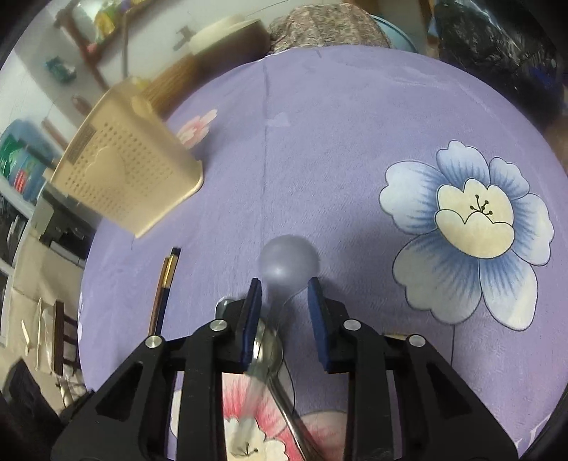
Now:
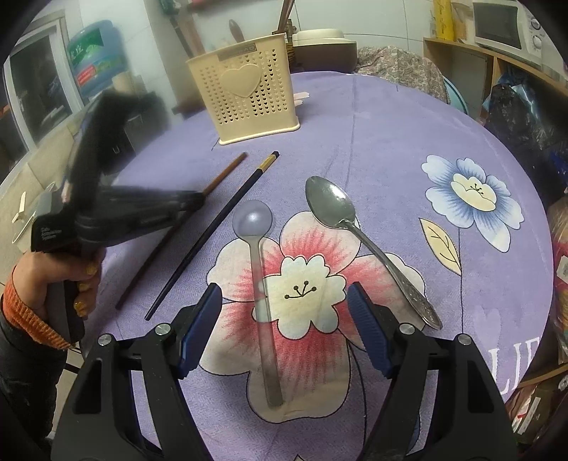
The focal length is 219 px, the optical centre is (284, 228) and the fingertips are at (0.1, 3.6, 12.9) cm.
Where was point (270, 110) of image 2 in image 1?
[157, 183]
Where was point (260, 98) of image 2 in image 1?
[137, 177]
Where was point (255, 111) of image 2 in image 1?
[143, 193]
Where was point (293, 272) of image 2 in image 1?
[232, 433]
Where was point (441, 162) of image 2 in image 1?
[412, 174]
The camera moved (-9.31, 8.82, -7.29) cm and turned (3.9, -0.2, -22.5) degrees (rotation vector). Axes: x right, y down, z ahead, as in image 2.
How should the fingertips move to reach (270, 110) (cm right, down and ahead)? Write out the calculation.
Same point in image 1: (157, 183)
Lens distortion: too large to triangulate
Depth ≈ 28.9 cm
Right of the camera ≈ -2.1 cm
Down from the camera ≈ -17.5 cm
Offset = (right, down, depth) - fingertips = (-2.1, -17.5, 28.9) - (0.1, 3.6, 12.9) = (-2.2, -21.1, 16.0) cm
Would the fingertips close on that exact spot? no
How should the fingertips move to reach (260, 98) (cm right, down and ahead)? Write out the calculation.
Same point in image 1: (137, 177)
Lens distortion: too large to triangulate
Depth ≈ 27.1 cm
Right of the camera ≈ -3.4 cm
Down from the camera ≈ -18.7 cm
Offset = (right, down, depth) - fingertips = (-3.4, -18.7, 27.1) - (0.1, 3.6, 12.9) = (-3.5, -22.3, 14.2) cm
Would the fingertips close on that exact spot? no
